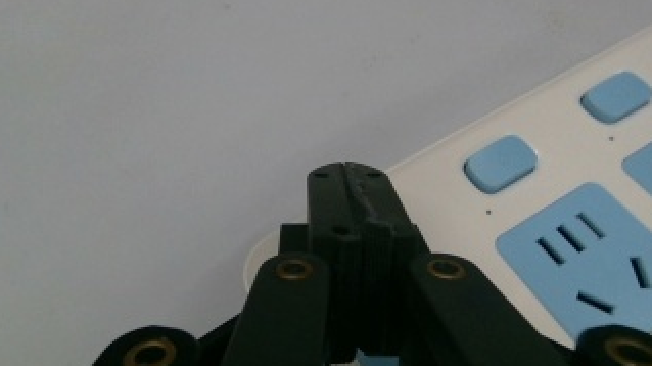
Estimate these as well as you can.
**Question:** Would the blue switch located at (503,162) have to shift to the right or to the left to be centred horizontally in the shot? Format: JSON
**Answer:** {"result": "left"}

**Question:** In the camera's frame, what displacement brings the blue switch located at (503,162) to where the power strip located at (581,193) is? Give left/right, up/down and forward/back. In cm, please. Use signs: + is right and down and forward. Format: JSON
**Answer:** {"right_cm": 1.8, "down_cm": 0.8, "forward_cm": -0.4}

